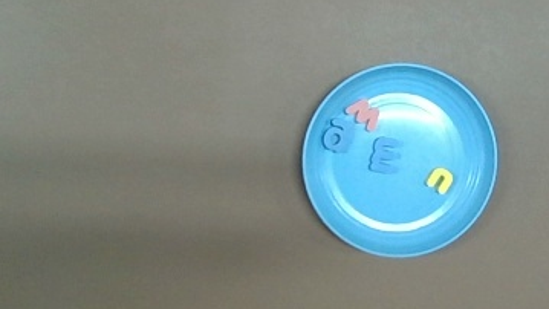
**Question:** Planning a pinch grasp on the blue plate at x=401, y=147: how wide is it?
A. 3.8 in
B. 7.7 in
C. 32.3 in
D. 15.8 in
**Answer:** B

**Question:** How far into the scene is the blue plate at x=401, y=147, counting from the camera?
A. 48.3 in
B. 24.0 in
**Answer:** B

